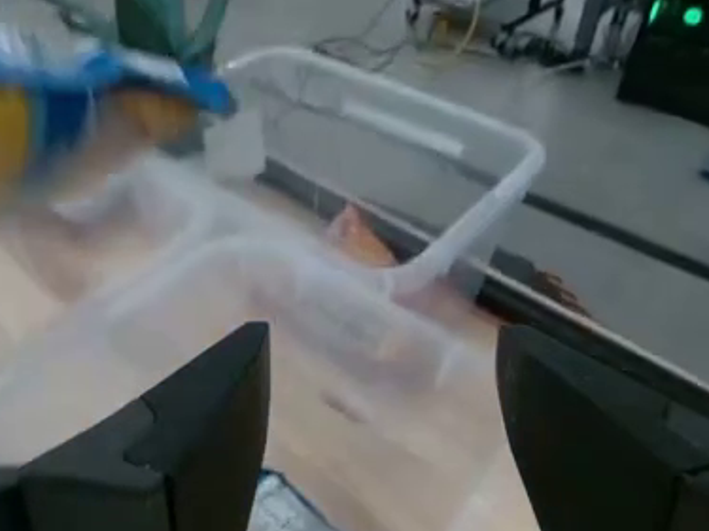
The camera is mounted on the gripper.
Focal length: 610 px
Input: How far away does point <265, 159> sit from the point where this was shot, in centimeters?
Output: 54.6 centimeters
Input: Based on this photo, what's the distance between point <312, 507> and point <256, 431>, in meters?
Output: 0.272 meters
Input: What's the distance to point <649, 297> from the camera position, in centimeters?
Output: 182.7 centimeters
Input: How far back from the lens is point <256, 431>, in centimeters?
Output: 9.6 centimeters
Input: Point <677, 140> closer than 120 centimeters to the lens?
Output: No
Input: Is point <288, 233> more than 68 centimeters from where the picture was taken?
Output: No
